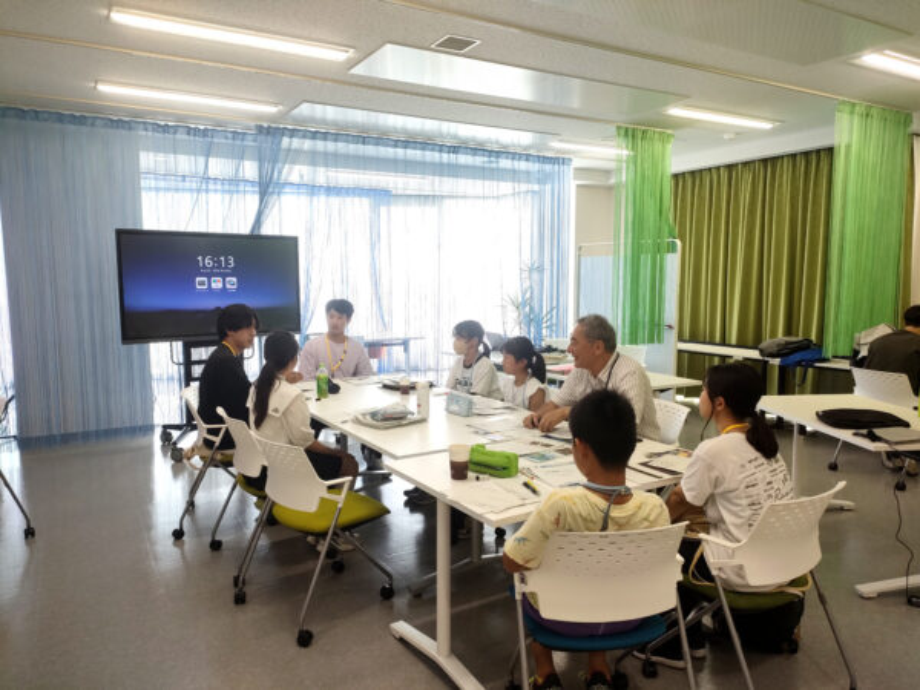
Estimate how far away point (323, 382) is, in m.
4.476
